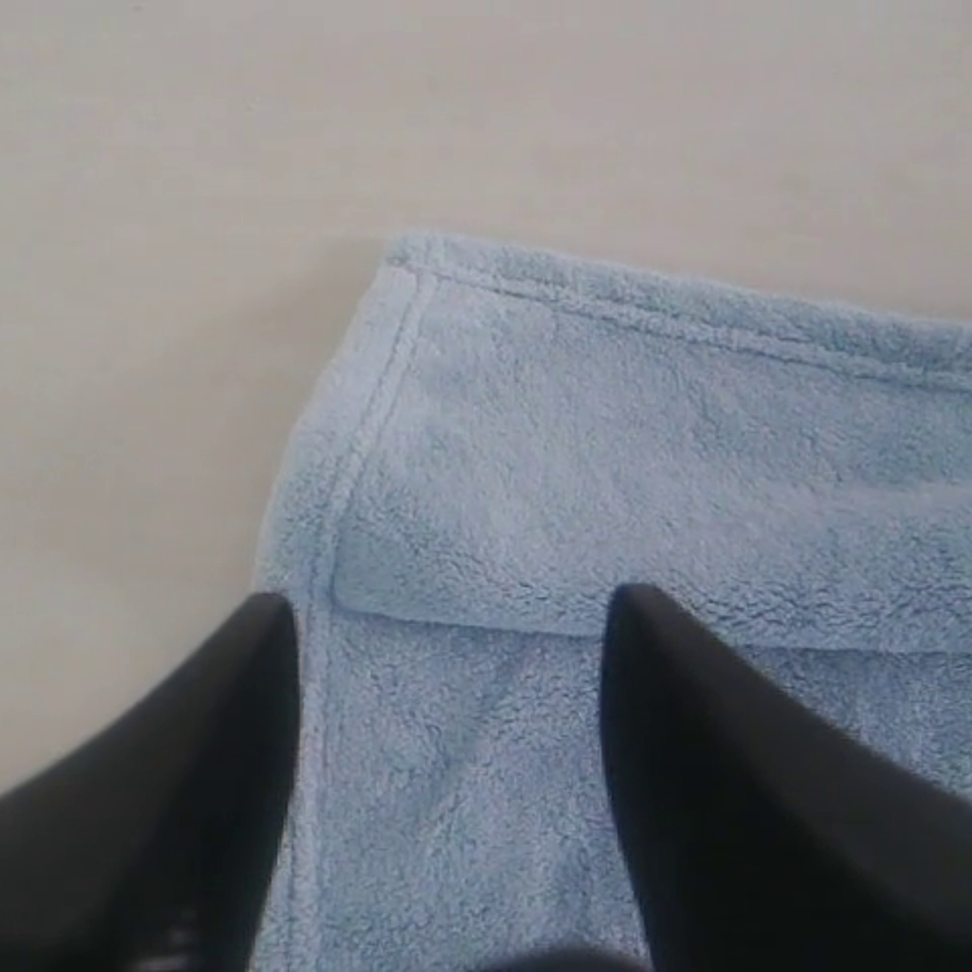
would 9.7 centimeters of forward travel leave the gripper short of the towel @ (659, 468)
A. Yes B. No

A.

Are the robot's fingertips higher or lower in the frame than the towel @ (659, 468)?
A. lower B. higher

A.

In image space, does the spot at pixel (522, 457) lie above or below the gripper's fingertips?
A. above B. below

A.

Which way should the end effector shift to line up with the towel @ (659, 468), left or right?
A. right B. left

A.

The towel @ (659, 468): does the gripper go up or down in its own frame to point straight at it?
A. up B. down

B.

